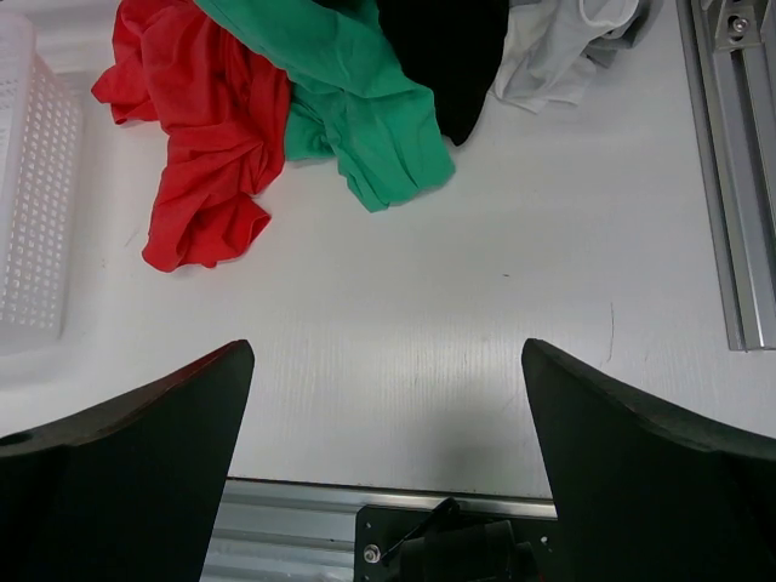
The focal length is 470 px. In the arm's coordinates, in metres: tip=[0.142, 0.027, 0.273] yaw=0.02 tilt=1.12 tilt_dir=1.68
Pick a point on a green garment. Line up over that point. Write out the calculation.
Green garment: at (359, 112)
Spot straight below the gripper: (445, 386)
Error right in the image ≈ -0.062 m
Error up in the image ≈ 0.231 m
Image right, in the arm's axes = (cos(yaw), sin(yaw)) = (cos(0.02), sin(0.02)) = (1.000, 0.020)
Image up, in the arm's axes = (-sin(yaw), cos(yaw)) = (-0.020, 1.000)
Move = error right · image right + error up · image up = -0.062 · (1.000, 0.020) + 0.231 · (-0.020, 1.000) = (-0.067, 0.230) m
Goal = tip + move = (0.142, 0.027) + (-0.067, 0.230) = (0.075, 0.257) m
Length of the move = √((-0.067)² + 0.230²) = 0.240 m
Lined up before the move (within 0.02 m)? 0.240 ≥ 0.02, so no
